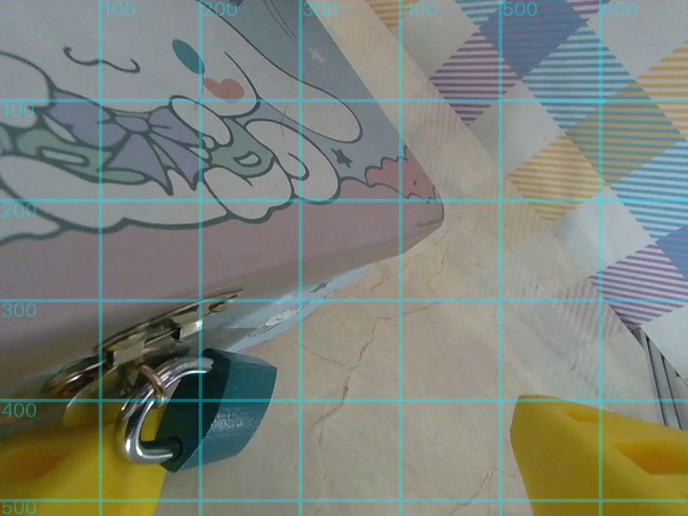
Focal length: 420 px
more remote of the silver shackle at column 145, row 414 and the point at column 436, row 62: The point at column 436, row 62
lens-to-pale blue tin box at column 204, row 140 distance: 2.7in
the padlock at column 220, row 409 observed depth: 3.2in
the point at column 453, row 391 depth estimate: 8.0in
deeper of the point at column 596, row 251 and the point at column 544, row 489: The point at column 596, row 251
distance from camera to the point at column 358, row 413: 6.2in
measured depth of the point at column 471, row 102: 22.8in
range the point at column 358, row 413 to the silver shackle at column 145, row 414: 3.9in
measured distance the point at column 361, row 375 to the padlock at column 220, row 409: 3.8in
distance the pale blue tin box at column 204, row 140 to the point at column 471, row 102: 22.9in
